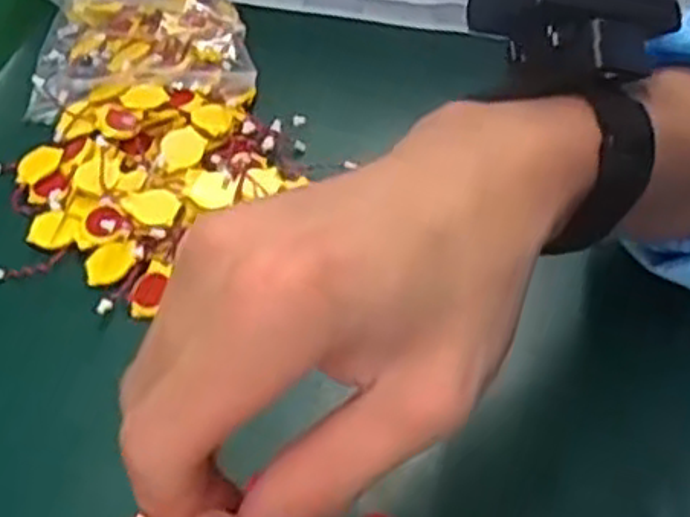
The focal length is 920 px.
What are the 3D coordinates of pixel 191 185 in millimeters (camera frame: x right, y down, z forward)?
(-70, -34, 420)

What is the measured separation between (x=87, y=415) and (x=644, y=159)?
0.229m

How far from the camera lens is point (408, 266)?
0.218 m

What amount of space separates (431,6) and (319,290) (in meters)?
0.332

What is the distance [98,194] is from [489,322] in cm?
24.8

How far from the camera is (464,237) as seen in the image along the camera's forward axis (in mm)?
231

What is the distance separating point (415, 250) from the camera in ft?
0.728

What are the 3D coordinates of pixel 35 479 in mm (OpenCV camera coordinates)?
(-112, 78, 357)

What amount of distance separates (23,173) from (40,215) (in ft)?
0.107

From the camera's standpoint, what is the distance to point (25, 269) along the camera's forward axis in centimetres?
40.9

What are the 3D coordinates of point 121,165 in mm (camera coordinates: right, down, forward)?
(-106, -45, 440)

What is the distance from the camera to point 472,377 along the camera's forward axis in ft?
0.739

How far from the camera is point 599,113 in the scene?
0.893 ft

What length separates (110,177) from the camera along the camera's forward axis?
0.429 meters

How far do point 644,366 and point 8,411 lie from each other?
25.5cm

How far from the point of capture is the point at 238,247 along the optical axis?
8.18 inches

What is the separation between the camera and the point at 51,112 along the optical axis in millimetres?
459

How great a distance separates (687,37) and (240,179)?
204 millimetres
